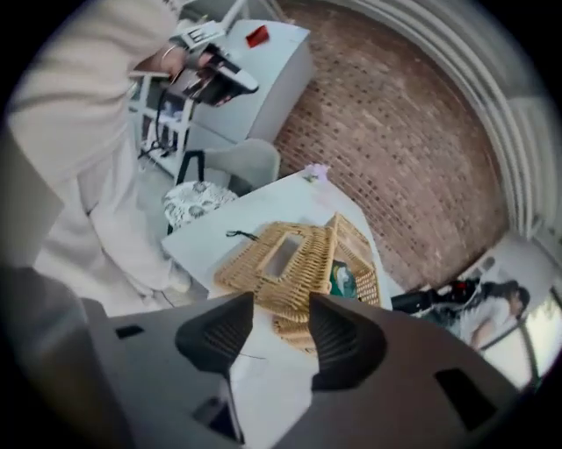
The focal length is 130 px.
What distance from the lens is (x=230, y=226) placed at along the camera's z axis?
0.263 meters

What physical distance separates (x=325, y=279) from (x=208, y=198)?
756mm

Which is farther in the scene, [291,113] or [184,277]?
[291,113]

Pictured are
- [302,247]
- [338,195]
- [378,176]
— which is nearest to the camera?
[302,247]

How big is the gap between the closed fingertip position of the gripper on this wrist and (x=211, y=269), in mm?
132

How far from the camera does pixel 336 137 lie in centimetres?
104.2

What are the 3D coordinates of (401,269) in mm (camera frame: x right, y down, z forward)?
(1659, 600, 1429)

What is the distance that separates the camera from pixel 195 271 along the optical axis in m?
0.172

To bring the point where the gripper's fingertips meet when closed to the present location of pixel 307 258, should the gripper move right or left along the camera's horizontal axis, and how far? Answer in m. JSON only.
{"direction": "right", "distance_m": 0.041}

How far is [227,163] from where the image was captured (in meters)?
0.758

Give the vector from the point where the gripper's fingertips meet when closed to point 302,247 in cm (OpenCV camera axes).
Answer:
(3.7, -2.2, 8.7)

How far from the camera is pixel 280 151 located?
4.180 feet

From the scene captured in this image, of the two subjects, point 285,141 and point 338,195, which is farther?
point 285,141

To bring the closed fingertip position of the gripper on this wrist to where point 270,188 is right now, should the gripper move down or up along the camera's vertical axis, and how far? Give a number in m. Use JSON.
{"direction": "up", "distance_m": 0.187}

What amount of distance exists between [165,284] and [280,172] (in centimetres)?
140.2

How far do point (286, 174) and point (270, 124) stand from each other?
55.9cm

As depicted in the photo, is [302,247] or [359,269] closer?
[302,247]

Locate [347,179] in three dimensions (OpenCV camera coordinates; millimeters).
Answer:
(645, -471, 1202)

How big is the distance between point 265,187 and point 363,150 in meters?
1.143

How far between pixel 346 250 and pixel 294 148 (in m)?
1.278

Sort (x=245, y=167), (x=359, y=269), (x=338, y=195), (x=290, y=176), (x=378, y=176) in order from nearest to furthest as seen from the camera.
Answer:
(x=359, y=269)
(x=290, y=176)
(x=245, y=167)
(x=338, y=195)
(x=378, y=176)

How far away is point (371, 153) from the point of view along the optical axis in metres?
1.003

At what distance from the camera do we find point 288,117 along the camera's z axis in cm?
107.3

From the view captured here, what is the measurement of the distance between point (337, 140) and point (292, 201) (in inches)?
40.40

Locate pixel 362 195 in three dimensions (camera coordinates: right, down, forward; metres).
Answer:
(0.817, -0.323, 1.222)

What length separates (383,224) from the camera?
4.201ft

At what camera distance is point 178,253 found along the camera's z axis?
0.569 feet
